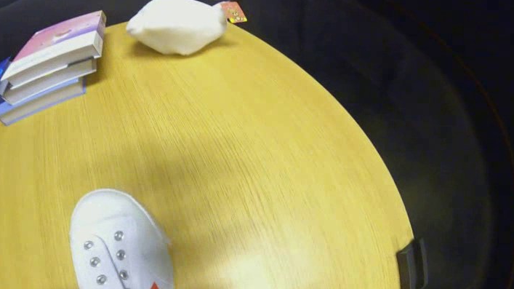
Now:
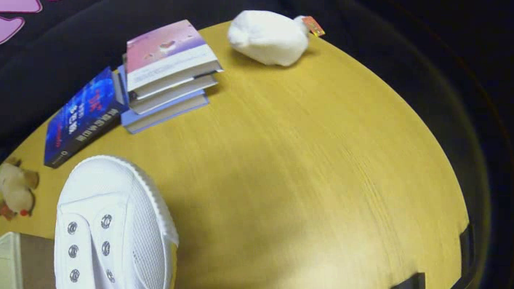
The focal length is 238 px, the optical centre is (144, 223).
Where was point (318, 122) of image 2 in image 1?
[201, 113]
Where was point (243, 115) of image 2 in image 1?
[113, 105]
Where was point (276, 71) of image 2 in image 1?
[172, 61]
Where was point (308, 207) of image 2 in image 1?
[164, 209]
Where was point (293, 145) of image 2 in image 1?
[159, 138]
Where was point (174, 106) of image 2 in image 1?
[45, 96]
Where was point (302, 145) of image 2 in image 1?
[171, 137]
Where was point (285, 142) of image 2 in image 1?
[150, 134]
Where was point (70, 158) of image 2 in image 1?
out of view
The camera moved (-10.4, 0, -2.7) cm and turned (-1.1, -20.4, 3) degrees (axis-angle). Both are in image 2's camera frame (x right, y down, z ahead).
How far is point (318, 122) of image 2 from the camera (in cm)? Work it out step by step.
In image 1: (201, 113)
Lens distortion: too large to triangulate
Depth ≈ 24.7 cm
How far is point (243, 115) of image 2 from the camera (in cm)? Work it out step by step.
In image 1: (113, 105)
Lens distortion: too large to triangulate
Depth ≈ 31.8 cm
